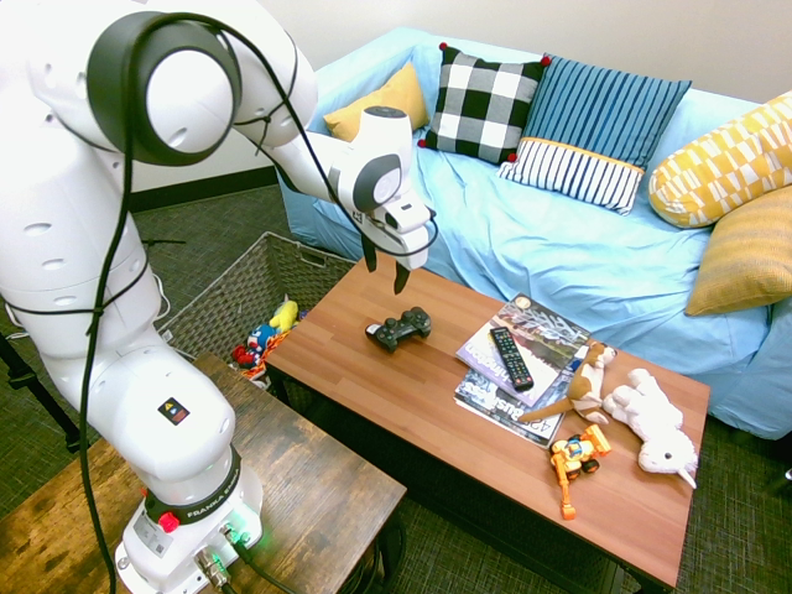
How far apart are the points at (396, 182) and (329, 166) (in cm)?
10.8
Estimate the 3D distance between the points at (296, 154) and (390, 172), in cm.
14.4
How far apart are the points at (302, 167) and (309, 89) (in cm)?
23.3
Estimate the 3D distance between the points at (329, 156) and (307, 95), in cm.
21.5
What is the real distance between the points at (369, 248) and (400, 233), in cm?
16.0
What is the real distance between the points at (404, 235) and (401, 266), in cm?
9.4
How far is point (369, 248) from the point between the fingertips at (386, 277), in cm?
7.1
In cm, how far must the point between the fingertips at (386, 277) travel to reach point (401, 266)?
9.7
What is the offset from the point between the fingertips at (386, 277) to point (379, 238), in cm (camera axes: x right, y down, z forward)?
-1.2, -7.1, -8.6
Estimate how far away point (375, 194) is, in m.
0.756
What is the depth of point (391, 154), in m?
0.775
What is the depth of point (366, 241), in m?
1.004
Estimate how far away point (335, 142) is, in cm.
77.6
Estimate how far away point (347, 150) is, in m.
0.755
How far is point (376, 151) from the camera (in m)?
0.754
